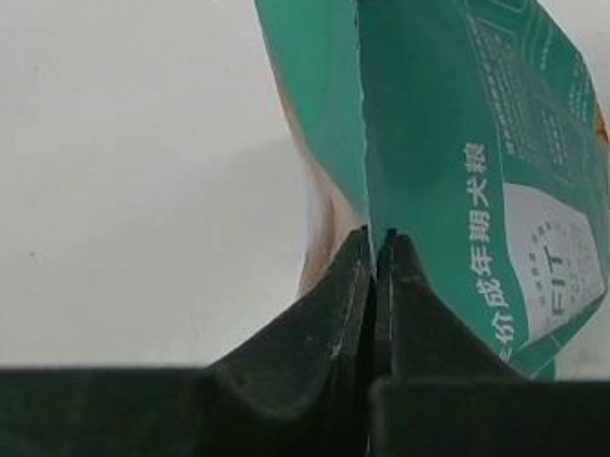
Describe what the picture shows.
A dark gripper pinches the edge of a green package with white Chinese lettering, against a plain pale surface.
Based on this photo, what's the distance between the green bag at pixel (454, 97) and the surface at (412, 40)?
Roughly 19 millimetres.
Depth check: which is nearer the camera, the surface at (317, 161) or the surface at (79, 230)?
The surface at (317, 161).
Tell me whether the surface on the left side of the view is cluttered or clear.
It is clear apart from a few tiny dark specks.
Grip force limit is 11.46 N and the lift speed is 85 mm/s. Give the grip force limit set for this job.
The grip force limit is 11.46 N.
How far is the surface at (79, 230) from the surface at (99, 352)?
Roughly 91 millimetres.
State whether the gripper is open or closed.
Closed, pinching something
How much is the distance from the surface at (317, 161) to the surface at (213, 179)?
Roughly 372 millimetres.
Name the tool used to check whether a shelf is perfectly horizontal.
A spirit level
